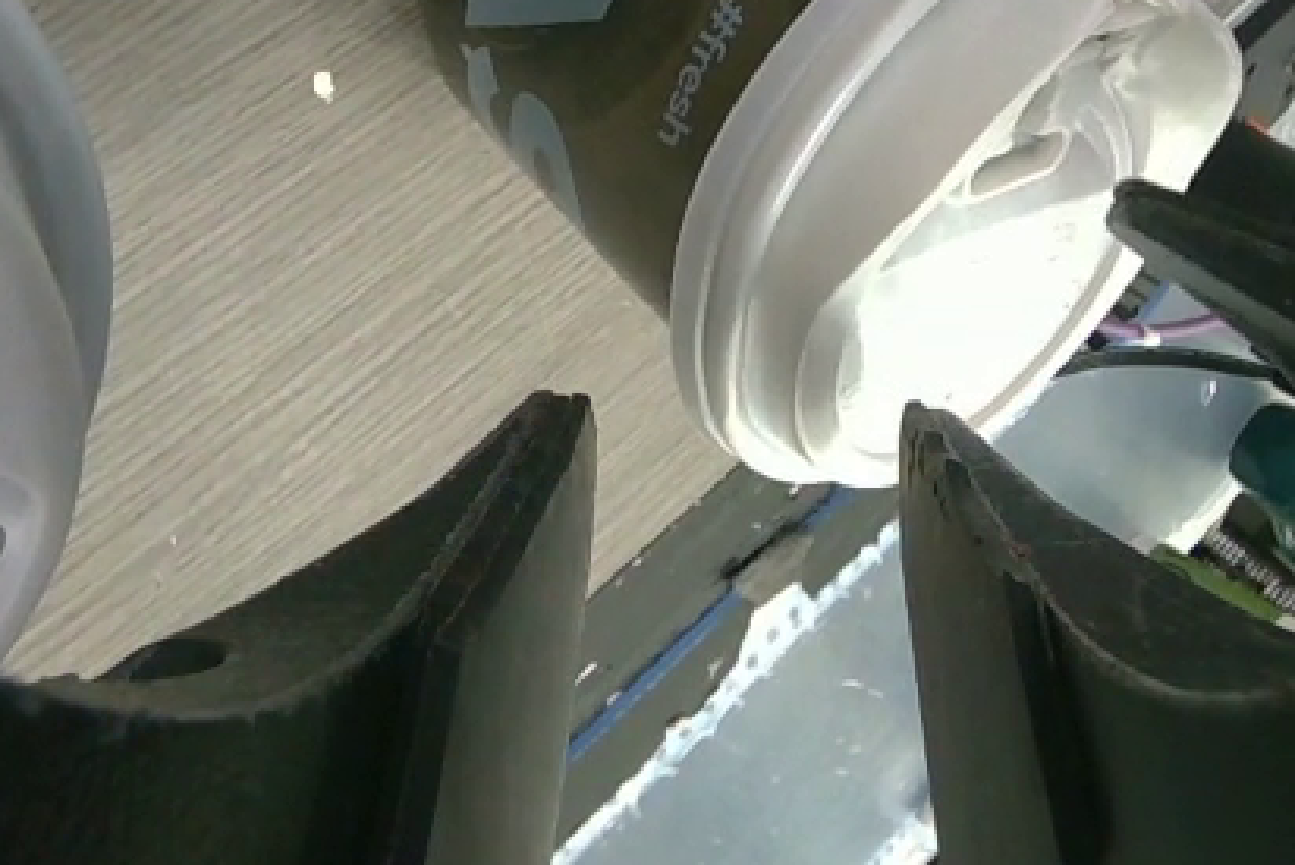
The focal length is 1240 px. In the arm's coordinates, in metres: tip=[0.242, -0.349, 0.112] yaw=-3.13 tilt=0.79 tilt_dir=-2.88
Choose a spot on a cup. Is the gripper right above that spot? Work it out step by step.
Cup: at (834, 73)
Going straight down, the gripper lands at: (742, 412)
Offset right in the picture ≈ 0.012 m
Offset up in the picture ≈ 0.042 m
Picture right, in the arm's axes = (cos(yaw), sin(yaw)) = (cos(-3.13), sin(-3.13)) = (-1.000, -0.012)
Picture up, in the arm's axes = (-sin(yaw), cos(yaw)) = (0.012, -1.000)
Move = offset right × picture right + offset up × picture up = 0.012 × (-1.000, -0.012) + 0.042 × (0.012, -1.000) = (-0.011, -0.042) m
Target = tip + move = (0.242, -0.349) + (-0.011, -0.042) = (0.231, -0.391) m
Length of the move = √((-0.011)² + (-0.042)²) = 0.043 m
Lined up (within 0.02 m)? 0.043 ≥ 0.02, so no
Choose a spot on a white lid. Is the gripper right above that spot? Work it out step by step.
White lid: at (897, 240)
Going straight down, the gripper lands at: (742, 412)
Offset right in the picture ≈ 0.012 m
Offset up in the picture ≈ 0.026 m
Picture right, in the arm's axes = (cos(yaw), sin(yaw)) = (cos(-3.13), sin(-3.13)) = (-1.000, -0.012)
Picture up, in the arm's axes = (-sin(yaw), cos(yaw)) = (0.012, -1.000)
Move = offset right × picture right + offset up × picture up = 0.012 × (-1.000, -0.012) + 0.026 × (0.012, -1.000) = (-0.012, -0.026) m
Target = tip + move = (0.242, -0.349) + (-0.012, -0.026) = (0.230, -0.375) m
Length of the move = √((-0.012)² + (-0.026)²) = 0.029 m
Lined up (within 0.02 m)? 0.029 ≥ 0.02, so no
